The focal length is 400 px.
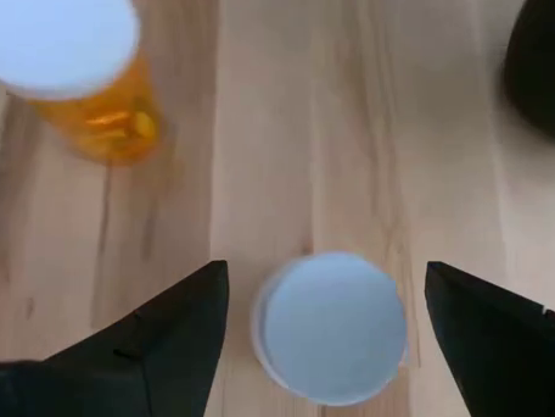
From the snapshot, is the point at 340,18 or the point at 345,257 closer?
the point at 345,257

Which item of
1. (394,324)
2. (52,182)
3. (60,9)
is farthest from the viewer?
(52,182)

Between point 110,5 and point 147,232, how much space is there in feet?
0.28

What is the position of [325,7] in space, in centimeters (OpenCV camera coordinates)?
(2.5, -10.4, 20.2)

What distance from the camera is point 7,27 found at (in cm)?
11.0

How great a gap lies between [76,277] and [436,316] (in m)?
0.13

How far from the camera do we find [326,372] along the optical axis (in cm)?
9.0

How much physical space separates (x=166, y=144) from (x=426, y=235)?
12.3 centimetres

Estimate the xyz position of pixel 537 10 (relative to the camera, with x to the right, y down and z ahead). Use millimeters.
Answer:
(108, -82, 157)

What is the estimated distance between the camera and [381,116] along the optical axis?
0.619ft

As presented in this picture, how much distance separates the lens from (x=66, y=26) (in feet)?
0.37

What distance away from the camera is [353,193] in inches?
6.97

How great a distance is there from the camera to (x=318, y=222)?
0.17 meters

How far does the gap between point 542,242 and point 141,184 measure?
0.18m

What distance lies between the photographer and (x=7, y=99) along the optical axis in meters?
0.17

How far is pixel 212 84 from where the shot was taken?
184 millimetres

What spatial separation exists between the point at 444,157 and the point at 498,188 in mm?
30

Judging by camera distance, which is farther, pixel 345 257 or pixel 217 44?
pixel 217 44

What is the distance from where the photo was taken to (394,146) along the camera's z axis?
18.5 cm

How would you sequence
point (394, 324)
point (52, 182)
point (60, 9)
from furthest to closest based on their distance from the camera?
1. point (52, 182)
2. point (60, 9)
3. point (394, 324)

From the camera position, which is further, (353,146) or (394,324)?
(353,146)

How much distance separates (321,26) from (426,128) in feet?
0.24

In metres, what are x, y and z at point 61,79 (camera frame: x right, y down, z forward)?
(-0.059, -0.035, 0.109)
